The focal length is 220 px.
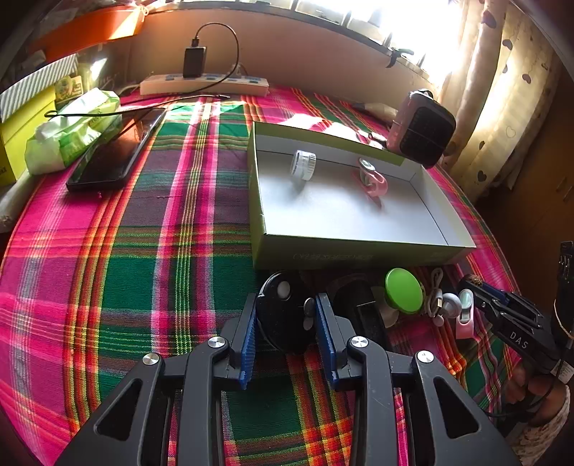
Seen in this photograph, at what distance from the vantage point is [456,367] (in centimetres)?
12.9

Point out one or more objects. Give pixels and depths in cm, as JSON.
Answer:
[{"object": "plaid-covered worktop", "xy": [150, 286], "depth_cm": 11.6}]

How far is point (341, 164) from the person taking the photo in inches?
9.86

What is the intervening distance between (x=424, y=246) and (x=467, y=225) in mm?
259

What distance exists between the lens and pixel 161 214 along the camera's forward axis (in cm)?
14.8

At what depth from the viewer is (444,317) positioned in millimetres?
151

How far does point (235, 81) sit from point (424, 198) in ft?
1.245

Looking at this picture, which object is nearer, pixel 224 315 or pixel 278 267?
pixel 224 315

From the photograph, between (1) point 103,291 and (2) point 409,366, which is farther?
(1) point 103,291

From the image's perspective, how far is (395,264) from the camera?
6.59 inches

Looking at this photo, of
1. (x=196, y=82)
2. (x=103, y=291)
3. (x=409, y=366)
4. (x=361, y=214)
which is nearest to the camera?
(x=409, y=366)

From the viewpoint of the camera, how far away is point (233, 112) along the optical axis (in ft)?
0.911

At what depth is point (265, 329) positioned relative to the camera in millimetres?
102

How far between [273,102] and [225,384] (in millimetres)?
419

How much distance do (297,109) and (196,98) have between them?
0.604 ft

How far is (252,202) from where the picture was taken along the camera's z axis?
155 millimetres

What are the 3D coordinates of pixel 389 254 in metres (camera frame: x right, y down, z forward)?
(0.076, 0.008, 0.151)

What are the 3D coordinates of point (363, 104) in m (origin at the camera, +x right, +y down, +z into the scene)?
(0.207, -0.377, 0.486)
